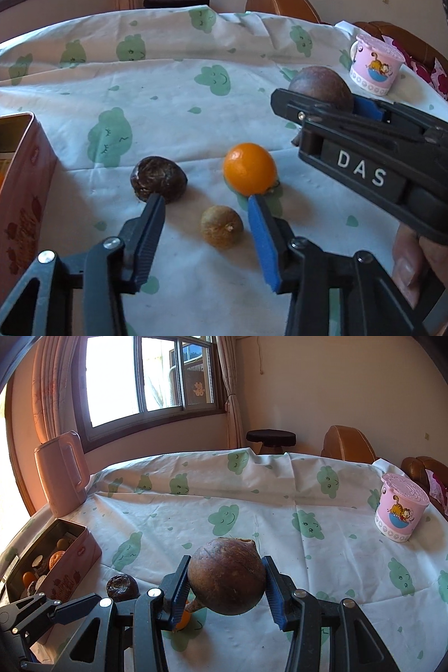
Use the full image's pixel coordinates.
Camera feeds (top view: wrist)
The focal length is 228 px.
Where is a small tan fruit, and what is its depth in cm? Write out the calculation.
Location: (221, 225)
Opposite edges: (200, 227), (243, 227)
Apparent span = 243 - 200 = 43 px
True span ≈ 2.5 cm
Depth = focal length * true span / apparent span = 228 * 2.5 / 43 = 13.3 cm
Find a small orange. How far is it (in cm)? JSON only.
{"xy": [249, 168], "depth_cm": 14.8}
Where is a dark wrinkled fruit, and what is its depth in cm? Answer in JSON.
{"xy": [158, 178], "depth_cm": 14.0}
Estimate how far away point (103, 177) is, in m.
0.16
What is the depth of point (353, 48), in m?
0.36
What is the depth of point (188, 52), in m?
0.31
